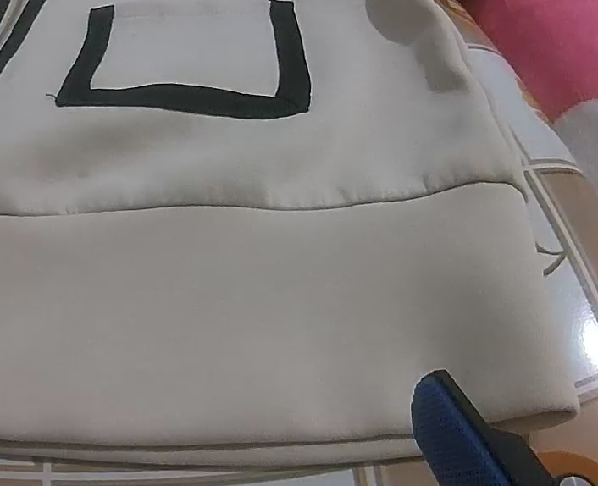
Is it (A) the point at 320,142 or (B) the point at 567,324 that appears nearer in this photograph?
(B) the point at 567,324

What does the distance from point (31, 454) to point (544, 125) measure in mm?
286

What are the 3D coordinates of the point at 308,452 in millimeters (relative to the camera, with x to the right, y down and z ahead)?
(5, 68, 161)

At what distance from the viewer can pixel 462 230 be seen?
0.193 meters

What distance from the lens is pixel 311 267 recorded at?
7.65 inches

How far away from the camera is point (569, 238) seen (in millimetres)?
211

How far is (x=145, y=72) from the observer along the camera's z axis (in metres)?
0.257

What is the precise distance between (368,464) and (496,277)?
0.257 ft

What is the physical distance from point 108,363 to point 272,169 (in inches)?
4.17

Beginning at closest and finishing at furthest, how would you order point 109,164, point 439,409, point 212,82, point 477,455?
point 477,455 → point 439,409 → point 109,164 → point 212,82

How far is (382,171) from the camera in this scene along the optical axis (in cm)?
22.2

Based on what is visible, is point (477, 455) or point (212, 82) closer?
point (477, 455)

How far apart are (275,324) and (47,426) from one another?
0.086 meters

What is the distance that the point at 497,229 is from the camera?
19.0 centimetres

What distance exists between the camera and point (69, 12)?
0.304 metres

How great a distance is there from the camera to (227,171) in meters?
0.219

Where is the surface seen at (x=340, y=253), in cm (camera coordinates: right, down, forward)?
(1.6, 0.4, 19.8)

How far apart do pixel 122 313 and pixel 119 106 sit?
109 mm

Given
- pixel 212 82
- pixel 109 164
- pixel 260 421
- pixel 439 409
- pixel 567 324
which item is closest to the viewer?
pixel 439 409

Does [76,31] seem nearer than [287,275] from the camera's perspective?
No

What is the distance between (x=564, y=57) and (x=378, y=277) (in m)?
0.223

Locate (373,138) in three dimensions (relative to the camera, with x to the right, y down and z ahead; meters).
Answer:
(0.035, -0.048, 0.236)

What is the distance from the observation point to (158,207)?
0.671ft
